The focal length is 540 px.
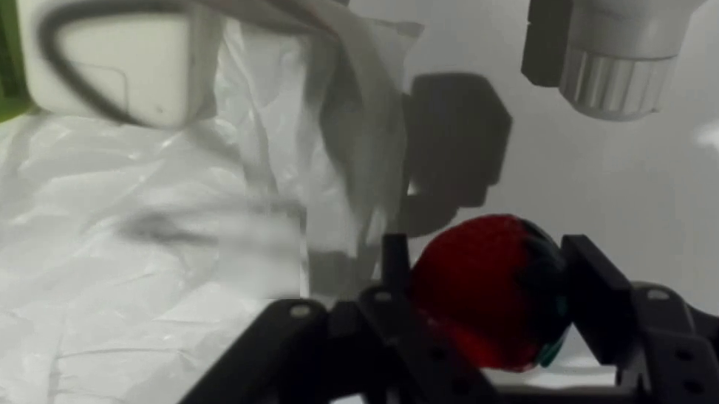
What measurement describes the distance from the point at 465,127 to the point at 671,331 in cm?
10.9

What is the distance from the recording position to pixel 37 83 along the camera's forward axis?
0.156 meters

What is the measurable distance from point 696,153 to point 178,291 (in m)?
0.211

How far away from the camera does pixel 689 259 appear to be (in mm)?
228

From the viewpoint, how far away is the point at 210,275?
0.221 meters

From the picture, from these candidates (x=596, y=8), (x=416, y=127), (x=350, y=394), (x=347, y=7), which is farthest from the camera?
(x=416, y=127)

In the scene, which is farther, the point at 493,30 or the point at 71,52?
the point at 493,30

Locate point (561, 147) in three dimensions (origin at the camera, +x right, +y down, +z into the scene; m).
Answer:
(0.076, -0.021, 0.200)

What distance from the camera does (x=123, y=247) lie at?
0.215 meters

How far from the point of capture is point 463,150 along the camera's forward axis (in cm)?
20.1

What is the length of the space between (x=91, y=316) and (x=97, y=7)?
0.448ft

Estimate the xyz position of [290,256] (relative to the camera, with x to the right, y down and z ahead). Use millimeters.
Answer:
(-27, 21, 213)

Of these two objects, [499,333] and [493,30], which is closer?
[499,333]

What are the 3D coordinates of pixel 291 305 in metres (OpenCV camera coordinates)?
(-0.015, 0.022, 0.119)

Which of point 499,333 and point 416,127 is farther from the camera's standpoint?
point 416,127

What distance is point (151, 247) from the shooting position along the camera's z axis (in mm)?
215

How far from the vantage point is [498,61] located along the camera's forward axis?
18.3cm

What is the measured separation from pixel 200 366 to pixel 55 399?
0.066m

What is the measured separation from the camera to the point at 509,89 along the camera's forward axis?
188mm

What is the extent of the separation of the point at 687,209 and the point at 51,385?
0.279m

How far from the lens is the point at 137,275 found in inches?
8.70

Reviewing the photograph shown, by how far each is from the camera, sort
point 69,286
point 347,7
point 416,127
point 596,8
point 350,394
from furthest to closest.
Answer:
1. point 69,286
2. point 416,127
3. point 347,7
4. point 596,8
5. point 350,394
